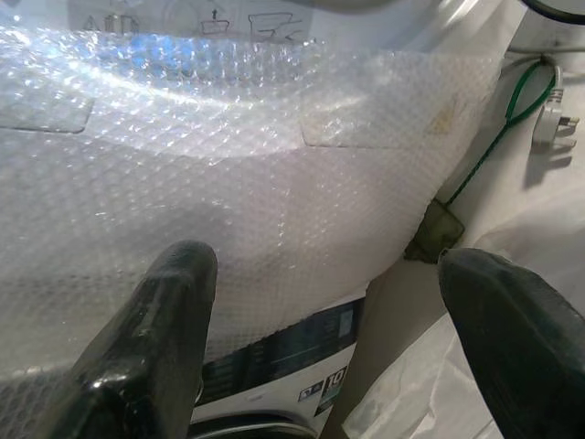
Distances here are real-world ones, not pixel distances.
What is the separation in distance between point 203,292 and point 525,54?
0.486m

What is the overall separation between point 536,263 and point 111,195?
0.433 meters

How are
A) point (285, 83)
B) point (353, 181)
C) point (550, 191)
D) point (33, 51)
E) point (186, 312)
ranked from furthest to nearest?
point (550, 191), point (353, 181), point (285, 83), point (33, 51), point (186, 312)

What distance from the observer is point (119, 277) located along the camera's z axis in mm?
261

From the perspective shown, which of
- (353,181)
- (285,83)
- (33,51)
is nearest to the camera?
(33,51)

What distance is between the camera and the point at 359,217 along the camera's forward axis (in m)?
0.350

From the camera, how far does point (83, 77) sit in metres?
0.200

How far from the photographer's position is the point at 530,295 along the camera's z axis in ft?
0.227

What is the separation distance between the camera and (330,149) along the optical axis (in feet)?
0.944

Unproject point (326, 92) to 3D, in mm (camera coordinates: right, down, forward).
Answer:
(25, -99, 275)

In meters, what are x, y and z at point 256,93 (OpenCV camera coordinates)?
(-0.025, -0.090, 0.253)

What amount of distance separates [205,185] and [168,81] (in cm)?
6.8

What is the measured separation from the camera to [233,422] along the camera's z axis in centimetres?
45.6

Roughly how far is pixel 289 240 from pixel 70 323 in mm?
173

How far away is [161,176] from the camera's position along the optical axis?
0.234m

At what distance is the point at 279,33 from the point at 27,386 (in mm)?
311

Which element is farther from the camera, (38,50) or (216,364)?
(216,364)

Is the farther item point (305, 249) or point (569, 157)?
point (569, 157)

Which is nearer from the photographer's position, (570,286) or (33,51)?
(33,51)

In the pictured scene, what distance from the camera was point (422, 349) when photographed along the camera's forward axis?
49.2 centimetres

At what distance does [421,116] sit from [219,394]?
367 mm

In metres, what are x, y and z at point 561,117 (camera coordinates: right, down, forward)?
(0.287, -0.115, 0.386)

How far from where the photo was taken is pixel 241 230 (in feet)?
0.922
